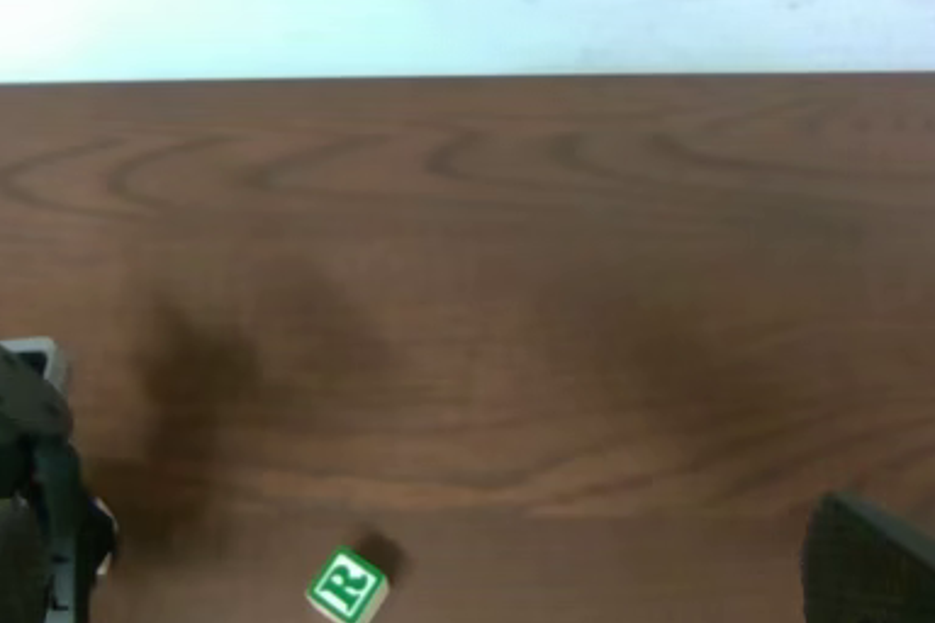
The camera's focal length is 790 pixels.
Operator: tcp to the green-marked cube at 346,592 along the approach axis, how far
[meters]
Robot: 0.219 m from the fingertips.
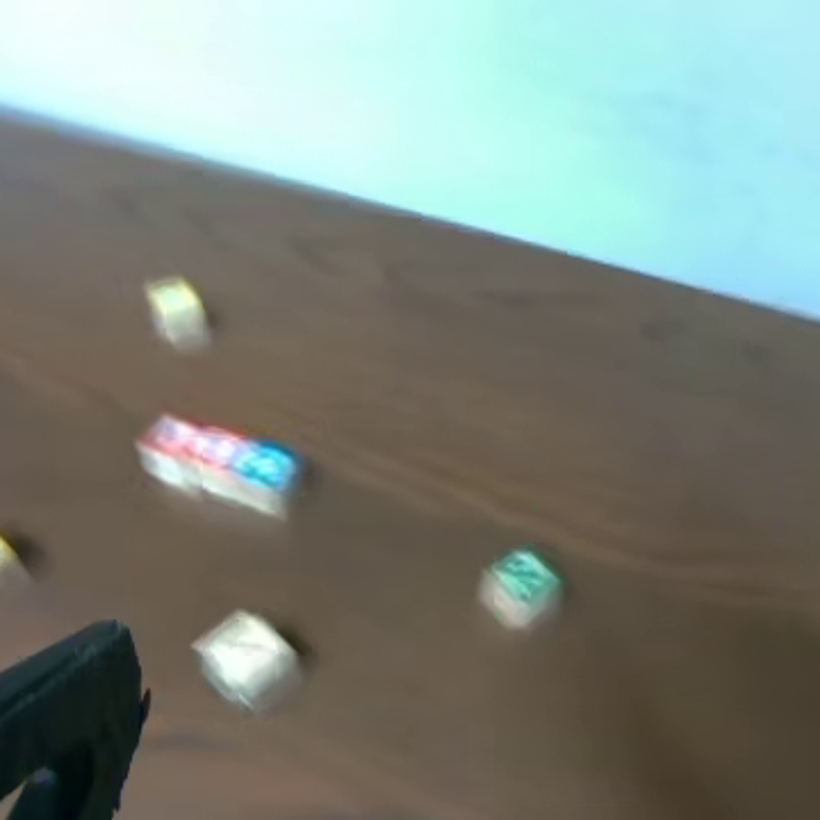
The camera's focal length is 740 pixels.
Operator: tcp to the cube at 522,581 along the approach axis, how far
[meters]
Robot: 0.276 m from the fingertips.
